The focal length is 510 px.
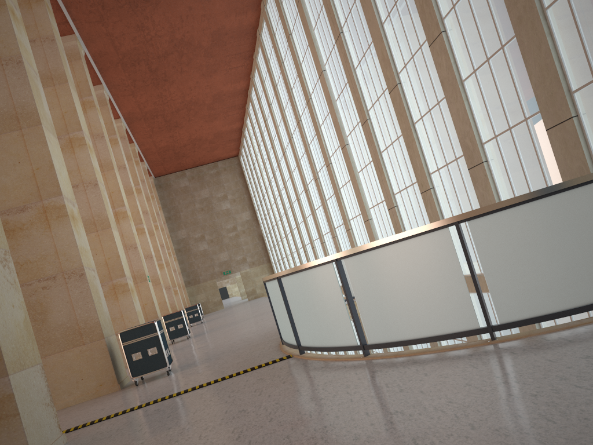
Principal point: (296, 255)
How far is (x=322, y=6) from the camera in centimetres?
2103

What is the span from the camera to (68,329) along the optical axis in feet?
45.8

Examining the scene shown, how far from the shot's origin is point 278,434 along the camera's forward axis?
225 inches

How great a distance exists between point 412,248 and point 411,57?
32.7ft

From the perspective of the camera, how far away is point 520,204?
21.5 feet

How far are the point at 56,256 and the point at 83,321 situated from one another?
191cm

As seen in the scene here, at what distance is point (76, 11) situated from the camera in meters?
25.7

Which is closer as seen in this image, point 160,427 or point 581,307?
point 581,307

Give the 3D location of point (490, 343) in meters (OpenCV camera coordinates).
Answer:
(2.58, 1.17, 6.82)

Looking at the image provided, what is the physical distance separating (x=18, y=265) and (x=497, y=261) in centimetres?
1246

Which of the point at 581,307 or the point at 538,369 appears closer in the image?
the point at 538,369

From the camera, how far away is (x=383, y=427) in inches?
194

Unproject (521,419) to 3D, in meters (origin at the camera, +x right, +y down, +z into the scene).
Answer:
(1.82, 1.32, 4.14)

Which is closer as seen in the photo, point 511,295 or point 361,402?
point 361,402

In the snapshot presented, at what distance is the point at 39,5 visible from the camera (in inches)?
824

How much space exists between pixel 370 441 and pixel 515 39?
379 inches

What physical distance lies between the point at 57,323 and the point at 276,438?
34.3 feet

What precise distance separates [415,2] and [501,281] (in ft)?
33.3

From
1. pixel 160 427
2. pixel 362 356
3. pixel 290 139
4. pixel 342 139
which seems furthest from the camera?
pixel 290 139

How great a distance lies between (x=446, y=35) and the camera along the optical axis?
516 inches

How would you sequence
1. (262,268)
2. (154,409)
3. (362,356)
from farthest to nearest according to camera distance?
(262,268) > (154,409) > (362,356)

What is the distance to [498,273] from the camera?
22.2ft

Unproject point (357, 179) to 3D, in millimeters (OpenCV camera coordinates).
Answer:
(2699, -3397, 22858)
